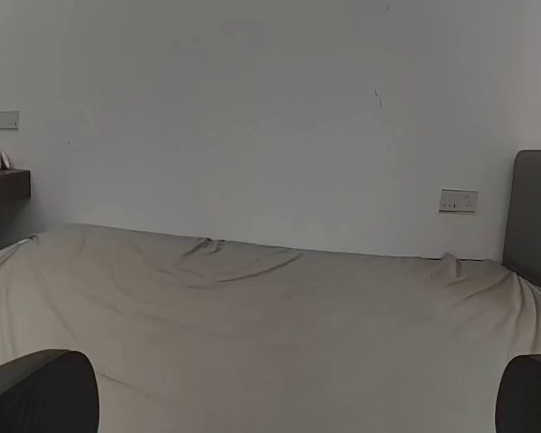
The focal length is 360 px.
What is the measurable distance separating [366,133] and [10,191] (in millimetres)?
1626

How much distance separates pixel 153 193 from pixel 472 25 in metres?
1.552

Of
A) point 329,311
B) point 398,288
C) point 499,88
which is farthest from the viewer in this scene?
point 499,88

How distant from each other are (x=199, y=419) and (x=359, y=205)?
1078 millimetres

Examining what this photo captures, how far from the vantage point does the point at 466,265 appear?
1.303 m

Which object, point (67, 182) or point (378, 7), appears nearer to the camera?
point (378, 7)

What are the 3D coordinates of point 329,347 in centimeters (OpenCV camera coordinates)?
(12.6, 29.1, 75.2)

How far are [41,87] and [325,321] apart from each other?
1644 mm

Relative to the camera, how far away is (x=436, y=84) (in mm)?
1275

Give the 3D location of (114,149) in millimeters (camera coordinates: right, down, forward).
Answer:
(-694, -282, 1476)

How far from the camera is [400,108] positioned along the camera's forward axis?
1313mm

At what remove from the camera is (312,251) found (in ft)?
4.753

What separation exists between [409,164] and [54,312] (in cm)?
131.3

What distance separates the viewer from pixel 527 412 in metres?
0.066

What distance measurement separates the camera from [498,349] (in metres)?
0.695

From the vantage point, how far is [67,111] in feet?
4.815

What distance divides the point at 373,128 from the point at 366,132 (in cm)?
3.1

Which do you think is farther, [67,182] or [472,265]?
[67,182]

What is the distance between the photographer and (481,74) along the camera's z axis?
1.240 meters

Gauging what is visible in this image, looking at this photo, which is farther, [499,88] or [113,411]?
[499,88]

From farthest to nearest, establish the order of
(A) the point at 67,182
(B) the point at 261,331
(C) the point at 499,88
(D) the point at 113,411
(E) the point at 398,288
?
(A) the point at 67,182
(C) the point at 499,88
(E) the point at 398,288
(B) the point at 261,331
(D) the point at 113,411

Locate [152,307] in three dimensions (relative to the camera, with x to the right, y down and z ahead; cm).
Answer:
(-30.1, 23.5, 87.3)

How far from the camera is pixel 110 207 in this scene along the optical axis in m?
1.529
